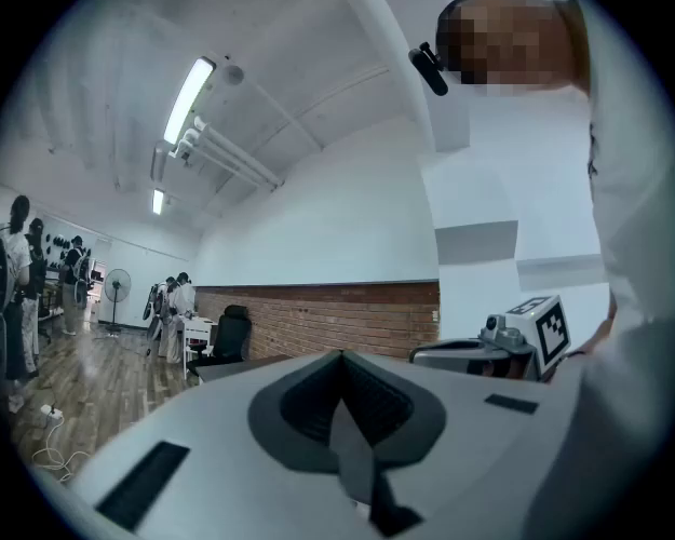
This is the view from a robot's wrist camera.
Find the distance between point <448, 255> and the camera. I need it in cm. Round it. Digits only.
72
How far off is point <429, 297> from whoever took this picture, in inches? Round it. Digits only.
37
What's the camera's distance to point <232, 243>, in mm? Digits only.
2393
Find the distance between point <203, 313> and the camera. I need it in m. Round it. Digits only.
3.01
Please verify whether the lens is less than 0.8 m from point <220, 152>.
No
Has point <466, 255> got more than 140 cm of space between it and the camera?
No
